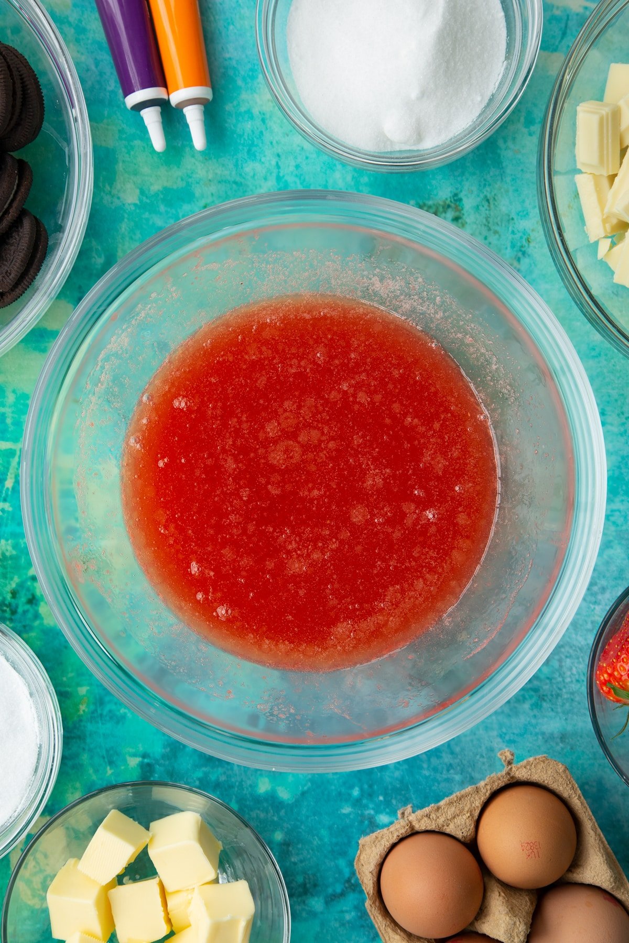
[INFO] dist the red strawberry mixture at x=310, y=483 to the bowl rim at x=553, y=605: 11.4 cm.
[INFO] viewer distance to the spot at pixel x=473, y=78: 34.0 cm.
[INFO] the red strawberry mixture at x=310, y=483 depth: 35.3 cm.
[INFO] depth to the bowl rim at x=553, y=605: 34.6 cm.
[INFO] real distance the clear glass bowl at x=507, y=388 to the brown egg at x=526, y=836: 18.3 cm.
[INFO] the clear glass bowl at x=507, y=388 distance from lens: 36.3 cm.
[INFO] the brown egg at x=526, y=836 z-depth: 32.3 cm.
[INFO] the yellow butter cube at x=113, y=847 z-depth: 33.8 cm.
